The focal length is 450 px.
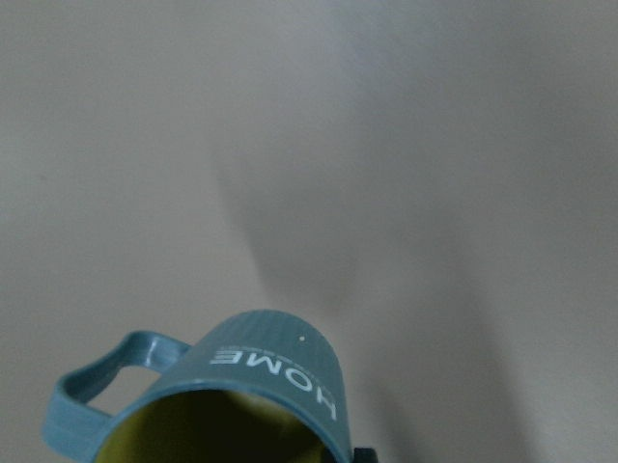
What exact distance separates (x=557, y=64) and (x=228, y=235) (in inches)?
10.19

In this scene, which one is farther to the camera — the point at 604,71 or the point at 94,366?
the point at 604,71

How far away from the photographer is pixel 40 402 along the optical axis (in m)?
0.411

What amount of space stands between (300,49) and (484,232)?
7.47 inches

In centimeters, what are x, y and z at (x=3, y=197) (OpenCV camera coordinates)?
(-29.5, -3.2, 42.8)

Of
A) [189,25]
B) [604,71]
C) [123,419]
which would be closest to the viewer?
[123,419]

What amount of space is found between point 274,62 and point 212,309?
20.0 cm

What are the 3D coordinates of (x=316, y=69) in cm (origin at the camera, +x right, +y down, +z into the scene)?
(0.5, -12.0, 33.4)

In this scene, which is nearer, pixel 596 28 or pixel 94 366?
pixel 94 366

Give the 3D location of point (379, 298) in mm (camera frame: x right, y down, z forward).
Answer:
(49, 49, 318)

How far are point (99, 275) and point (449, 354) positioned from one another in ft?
0.972

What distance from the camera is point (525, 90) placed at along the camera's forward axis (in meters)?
0.291

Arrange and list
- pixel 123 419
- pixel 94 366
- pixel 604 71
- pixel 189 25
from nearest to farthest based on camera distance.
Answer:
pixel 123 419, pixel 94 366, pixel 604 71, pixel 189 25

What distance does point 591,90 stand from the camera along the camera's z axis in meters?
0.279

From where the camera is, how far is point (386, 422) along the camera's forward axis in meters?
0.315

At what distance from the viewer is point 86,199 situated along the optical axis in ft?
1.303

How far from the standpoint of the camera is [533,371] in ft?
0.939

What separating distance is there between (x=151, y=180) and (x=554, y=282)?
1.025 ft

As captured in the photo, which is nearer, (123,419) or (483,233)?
(123,419)

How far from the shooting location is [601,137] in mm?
277

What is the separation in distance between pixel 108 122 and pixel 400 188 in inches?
10.22

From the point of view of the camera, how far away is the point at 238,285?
1.153ft

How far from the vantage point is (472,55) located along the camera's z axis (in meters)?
0.301
